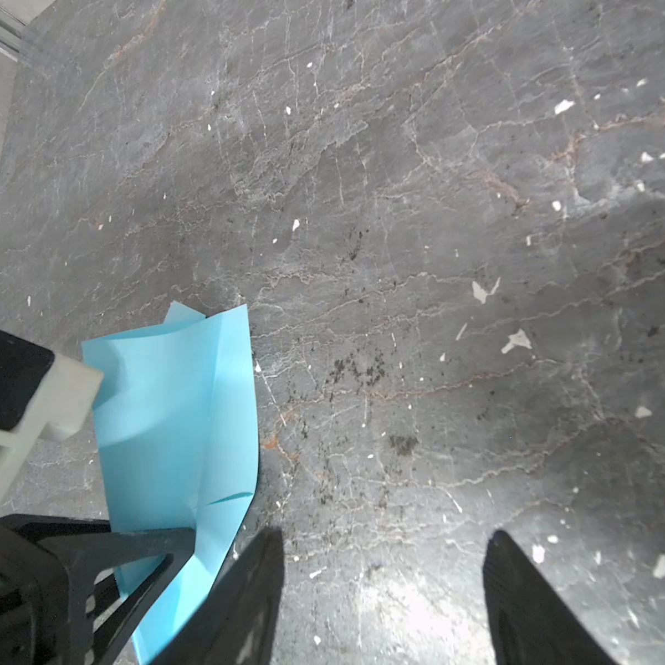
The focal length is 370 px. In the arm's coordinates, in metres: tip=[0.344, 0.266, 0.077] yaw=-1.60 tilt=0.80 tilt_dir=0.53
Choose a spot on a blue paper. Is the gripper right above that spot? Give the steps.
Blue paper: at (175, 414)
Spot straight below the gripper: (455, 494)
Gap right in the image ≈ -0.154 m
Gap up in the image ≈ 0.030 m
Image right, in the arm's axes = (cos(yaw), sin(yaw)) = (cos(-1.60), sin(-1.60)) = (-0.029, -1.000)
Image up, in the arm's axes = (-sin(yaw), cos(yaw)) = (1.000, -0.029)
Move = gap right × image right + gap up × image up = -0.154 × (-0.029, -1.000) + 0.030 × (1.000, -0.029) = (0.034, 0.153) m
Goal = tip + move = (0.344, 0.266) + (0.034, 0.153) = (0.378, 0.419) m
Length of the move = √(0.034² + 0.153²) = 0.157 m
Lined up (within 0.02 m)? 0.157 ≥ 0.02, so no
